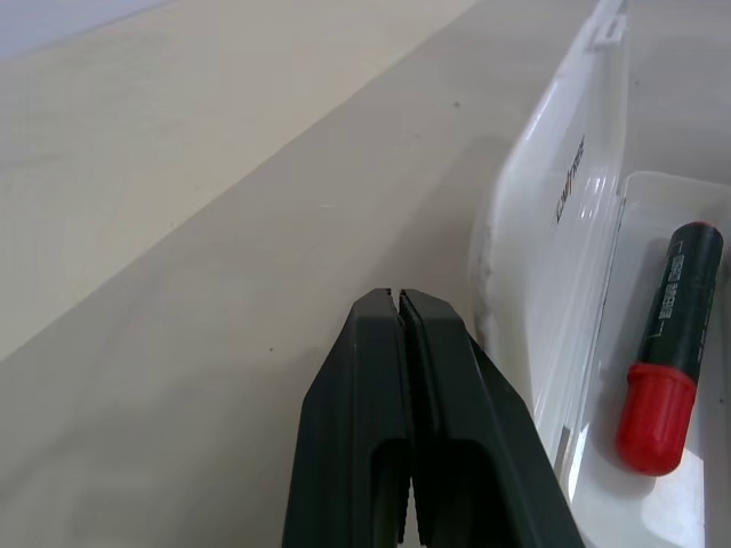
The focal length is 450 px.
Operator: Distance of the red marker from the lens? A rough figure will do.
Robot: 6in, roughly.
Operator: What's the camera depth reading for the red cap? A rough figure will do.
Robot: Close to 5in.
